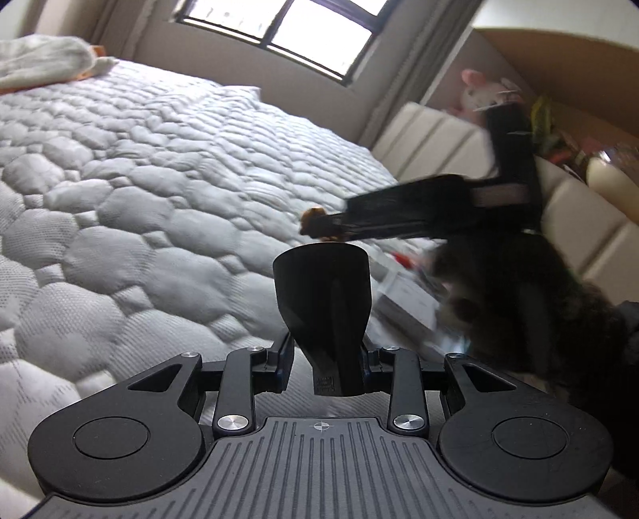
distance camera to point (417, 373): 8.2 cm
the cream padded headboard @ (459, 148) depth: 80.8 cm
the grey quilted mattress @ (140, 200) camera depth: 24.6 cm
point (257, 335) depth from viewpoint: 20.4 cm
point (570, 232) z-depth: 43.4 cm
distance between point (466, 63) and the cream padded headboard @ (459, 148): 68.3 cm
